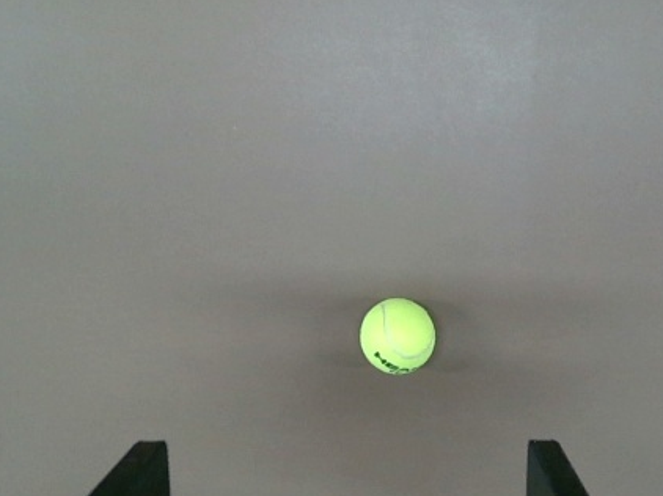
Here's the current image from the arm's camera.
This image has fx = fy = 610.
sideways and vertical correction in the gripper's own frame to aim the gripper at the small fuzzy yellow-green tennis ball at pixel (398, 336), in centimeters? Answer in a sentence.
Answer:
To line the gripper up with the small fuzzy yellow-green tennis ball at pixel (398, 336) in its own frame, it should move 1.8 centimeters right and 6.1 centimeters down.
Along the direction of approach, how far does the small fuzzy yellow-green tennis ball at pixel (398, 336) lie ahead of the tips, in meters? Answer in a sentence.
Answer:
Ignoring sideways offset, the small fuzzy yellow-green tennis ball at pixel (398, 336) is ahead of the fingertips along the tool axis by 0.337 meters.
